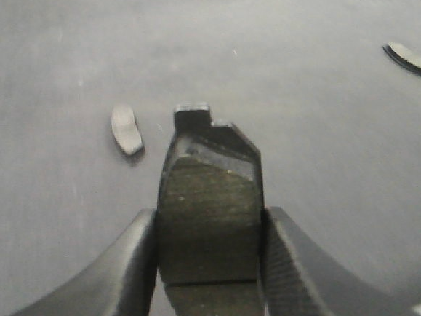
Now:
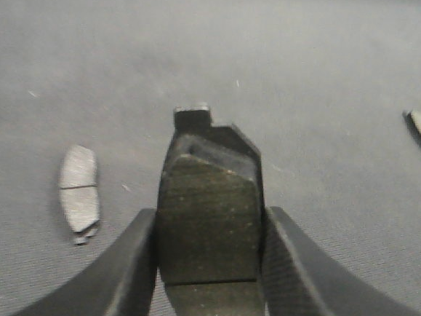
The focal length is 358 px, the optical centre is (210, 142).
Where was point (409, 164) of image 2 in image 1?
[393, 80]
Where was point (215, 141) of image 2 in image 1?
moved
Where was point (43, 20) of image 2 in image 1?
[78, 40]
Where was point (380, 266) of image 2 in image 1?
[379, 148]
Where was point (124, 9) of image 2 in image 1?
[137, 22]
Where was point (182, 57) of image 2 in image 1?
[188, 43]
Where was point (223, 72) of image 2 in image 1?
[222, 47]
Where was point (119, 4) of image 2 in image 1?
[132, 20]
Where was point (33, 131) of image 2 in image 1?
[85, 104]
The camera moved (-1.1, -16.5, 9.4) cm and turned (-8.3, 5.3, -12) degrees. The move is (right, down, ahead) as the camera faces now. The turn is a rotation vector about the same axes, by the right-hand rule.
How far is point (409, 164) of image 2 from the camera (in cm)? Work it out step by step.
Same point in image 1: (393, 80)
Lens distortion: small
Without the rotation = (393, 80) rotated by (8.3, -5.3, 12) degrees = (371, 65)
Shift in y = 65 - 164 = -99 px
Pixels from centre = 65 - 142 = -77 px
Depth = (focal length * move down - pixels from centre * move ahead) / shift = (358 * (-16.5) - (-77) * 9.4) / (-99) = (-5907 - (-723.8)) / (-99) = -5183.2 / (-99) = 52.4 cm
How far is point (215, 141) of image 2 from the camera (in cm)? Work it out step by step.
Same point in image 1: it moved, so can't triangulate
Depth by eye ~ 11.8 cm
